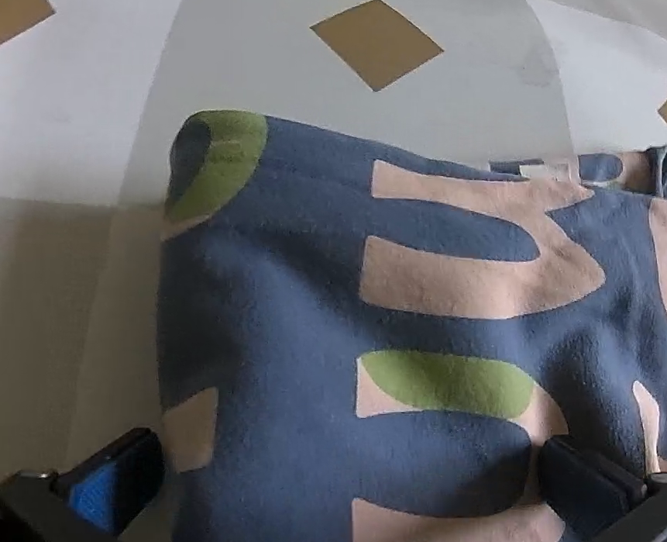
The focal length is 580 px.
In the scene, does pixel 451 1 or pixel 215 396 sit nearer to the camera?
pixel 215 396

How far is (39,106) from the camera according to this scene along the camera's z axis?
0.19 metres

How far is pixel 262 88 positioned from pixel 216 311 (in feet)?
0.37

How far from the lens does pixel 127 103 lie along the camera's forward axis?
20.0 centimetres

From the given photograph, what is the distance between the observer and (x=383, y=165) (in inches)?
6.12

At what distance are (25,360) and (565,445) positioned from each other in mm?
152

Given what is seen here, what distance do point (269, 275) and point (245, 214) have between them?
0.059 feet

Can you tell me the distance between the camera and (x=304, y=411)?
0.12m

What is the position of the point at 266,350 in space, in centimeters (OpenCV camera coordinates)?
(-1.5, 1.7, 12.6)

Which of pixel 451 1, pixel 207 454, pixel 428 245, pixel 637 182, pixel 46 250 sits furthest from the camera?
pixel 451 1

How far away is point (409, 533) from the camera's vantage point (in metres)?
0.12

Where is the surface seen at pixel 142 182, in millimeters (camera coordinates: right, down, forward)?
(-65, -30, 187)

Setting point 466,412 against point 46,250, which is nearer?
point 466,412

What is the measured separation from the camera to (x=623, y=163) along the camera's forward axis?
214 millimetres

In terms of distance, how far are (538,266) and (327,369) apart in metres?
0.06

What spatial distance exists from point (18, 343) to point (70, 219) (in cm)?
4.4

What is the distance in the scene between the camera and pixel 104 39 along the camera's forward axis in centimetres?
21.2

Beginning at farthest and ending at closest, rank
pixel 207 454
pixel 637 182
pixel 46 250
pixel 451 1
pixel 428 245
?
pixel 451 1 → pixel 637 182 → pixel 46 250 → pixel 428 245 → pixel 207 454

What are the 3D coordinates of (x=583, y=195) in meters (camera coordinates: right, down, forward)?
(0.077, -0.024, 0.166)

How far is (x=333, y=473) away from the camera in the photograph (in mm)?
121

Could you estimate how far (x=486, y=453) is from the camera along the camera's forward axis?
0.13 metres

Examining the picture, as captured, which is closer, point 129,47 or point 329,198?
point 329,198

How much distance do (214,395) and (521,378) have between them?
74mm
